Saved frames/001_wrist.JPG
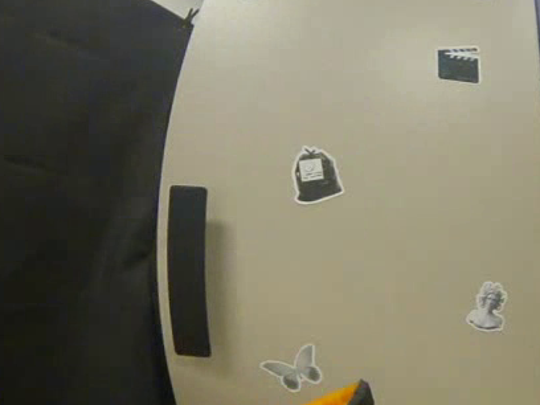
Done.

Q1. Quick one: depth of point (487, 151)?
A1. 33.8 cm.

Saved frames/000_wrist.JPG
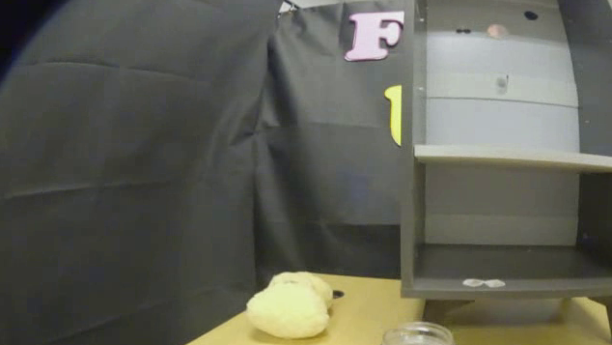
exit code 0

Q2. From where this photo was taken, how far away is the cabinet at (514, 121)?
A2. 57.7 cm.

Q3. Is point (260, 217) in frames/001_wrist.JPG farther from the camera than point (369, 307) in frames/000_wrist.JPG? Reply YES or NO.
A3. NO.

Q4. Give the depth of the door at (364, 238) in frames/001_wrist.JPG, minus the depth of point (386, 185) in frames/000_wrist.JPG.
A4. -66.4 cm.

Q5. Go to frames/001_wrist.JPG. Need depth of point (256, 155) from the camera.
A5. 37.4 cm.

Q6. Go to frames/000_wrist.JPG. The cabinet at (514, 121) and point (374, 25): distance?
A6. 100.8 cm.

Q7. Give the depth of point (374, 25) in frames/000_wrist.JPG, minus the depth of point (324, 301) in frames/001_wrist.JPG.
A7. 96.3 cm.

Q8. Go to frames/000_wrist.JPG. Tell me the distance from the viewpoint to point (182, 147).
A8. 98.0 cm.

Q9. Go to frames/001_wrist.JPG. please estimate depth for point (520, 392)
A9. 31.1 cm.

